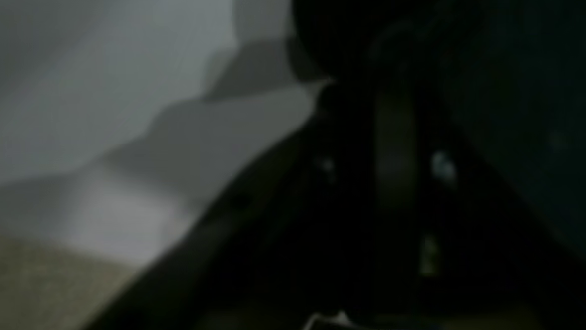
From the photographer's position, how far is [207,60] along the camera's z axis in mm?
135

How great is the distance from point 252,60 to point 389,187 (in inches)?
2.25

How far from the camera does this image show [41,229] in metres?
0.143

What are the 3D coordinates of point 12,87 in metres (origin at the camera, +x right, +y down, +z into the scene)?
(-0.061, -0.018, 0.130)

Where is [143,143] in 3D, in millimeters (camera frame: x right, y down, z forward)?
(-35, -6, 139)

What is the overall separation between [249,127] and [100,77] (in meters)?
0.036

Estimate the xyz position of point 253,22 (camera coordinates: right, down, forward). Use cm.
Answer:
(-0.9, -3.4, 13.2)

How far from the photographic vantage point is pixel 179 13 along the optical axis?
0.426 feet

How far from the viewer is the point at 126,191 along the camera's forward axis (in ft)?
0.468

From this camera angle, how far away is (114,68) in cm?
13.2

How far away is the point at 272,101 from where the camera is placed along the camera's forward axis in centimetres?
13.9

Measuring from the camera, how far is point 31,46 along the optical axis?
0.127 meters

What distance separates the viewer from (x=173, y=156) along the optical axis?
0.142 metres

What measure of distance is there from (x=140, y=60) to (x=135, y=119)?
1.4 centimetres

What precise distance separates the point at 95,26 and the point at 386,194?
7.8 cm

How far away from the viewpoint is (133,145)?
13.9cm
